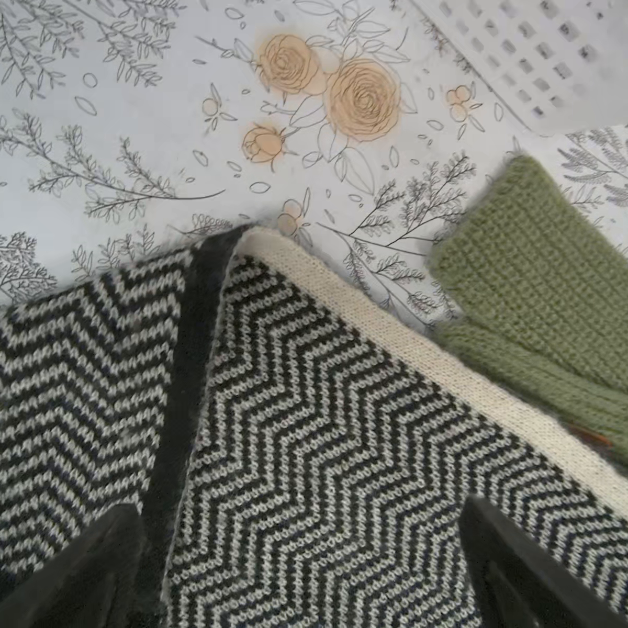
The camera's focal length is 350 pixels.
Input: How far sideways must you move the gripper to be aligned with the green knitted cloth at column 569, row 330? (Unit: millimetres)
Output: Right: 148 millimetres
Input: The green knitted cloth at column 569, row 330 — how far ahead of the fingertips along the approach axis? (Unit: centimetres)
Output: Approximately 10.3 centimetres
